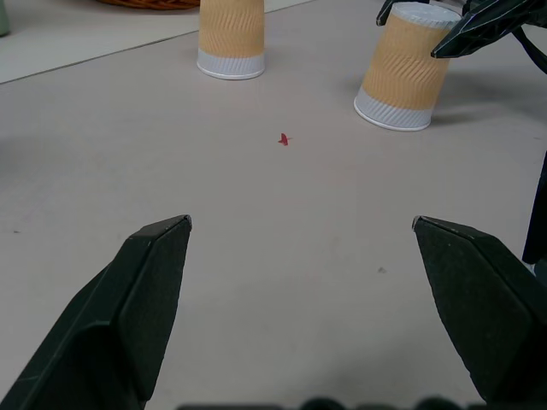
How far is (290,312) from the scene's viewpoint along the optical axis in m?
0.152

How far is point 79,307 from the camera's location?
62 mm

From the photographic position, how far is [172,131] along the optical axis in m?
0.245

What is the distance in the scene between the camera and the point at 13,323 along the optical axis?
13.6cm

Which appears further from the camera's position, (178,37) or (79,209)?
(178,37)

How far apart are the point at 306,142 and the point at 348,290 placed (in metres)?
0.128

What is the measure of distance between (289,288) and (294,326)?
20 millimetres

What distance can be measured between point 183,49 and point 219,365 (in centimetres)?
32.1

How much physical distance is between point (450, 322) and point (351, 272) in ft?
0.290

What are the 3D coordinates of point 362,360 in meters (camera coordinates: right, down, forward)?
(0.036, 0.062, 0.137)

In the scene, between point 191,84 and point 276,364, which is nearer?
point 276,364

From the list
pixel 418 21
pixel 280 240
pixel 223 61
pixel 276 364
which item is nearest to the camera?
pixel 276 364

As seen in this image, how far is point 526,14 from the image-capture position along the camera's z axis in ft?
0.758

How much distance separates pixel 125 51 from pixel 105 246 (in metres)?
0.248

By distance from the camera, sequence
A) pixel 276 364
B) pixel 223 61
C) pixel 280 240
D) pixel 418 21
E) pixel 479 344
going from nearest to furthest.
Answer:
pixel 479 344 < pixel 276 364 < pixel 280 240 < pixel 418 21 < pixel 223 61

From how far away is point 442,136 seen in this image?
27.7cm

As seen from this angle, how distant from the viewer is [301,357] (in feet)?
0.453

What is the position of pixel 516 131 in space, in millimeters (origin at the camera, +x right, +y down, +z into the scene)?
(213, -66, 295)

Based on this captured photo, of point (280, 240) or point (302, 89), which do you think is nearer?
point (280, 240)

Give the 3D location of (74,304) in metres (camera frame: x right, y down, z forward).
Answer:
(-0.037, 0.018, 0.063)

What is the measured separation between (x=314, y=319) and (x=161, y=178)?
0.124 m

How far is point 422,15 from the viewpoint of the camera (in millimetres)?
252

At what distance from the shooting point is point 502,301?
6.5 cm
